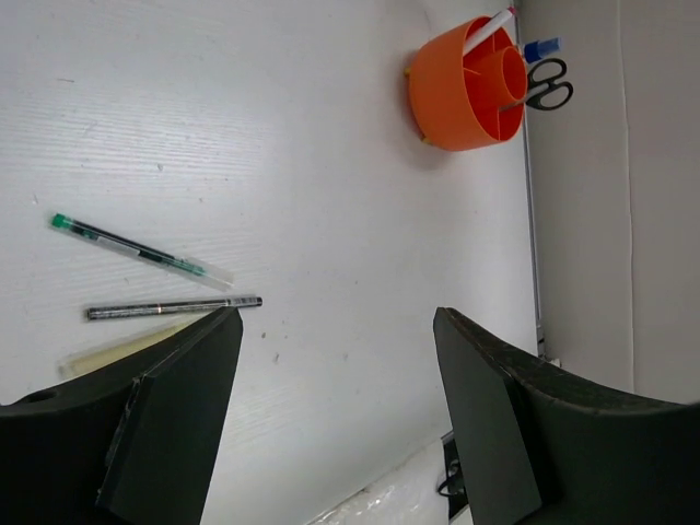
> How far back from the lens is point [609, 144] (inches)? Tell me briefly.
The depth is 28.9 in.
> For the log: distance between point [334, 221] and point [609, 144] (inches)? Tell me briefly.
About 22.1 in.
> Of the two, point [451, 221] and point [59, 237], which is closest to the camera? Tell me briefly.
Looks like point [59, 237].
> So how far away from us is point [334, 221] in this picture (inches)? Tell me briefly.
About 18.3 in from the camera.
